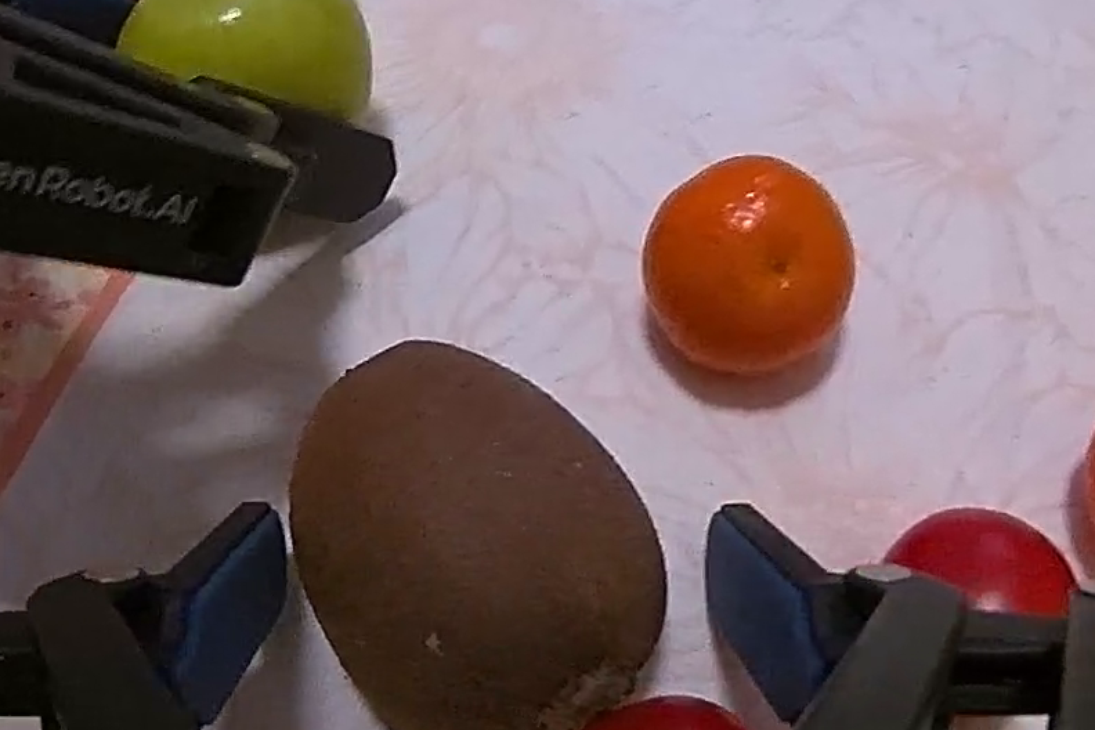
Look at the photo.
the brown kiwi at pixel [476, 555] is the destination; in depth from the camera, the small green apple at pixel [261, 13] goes closer
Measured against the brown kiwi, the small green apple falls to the left in the image.
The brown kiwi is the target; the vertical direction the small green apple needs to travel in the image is down.
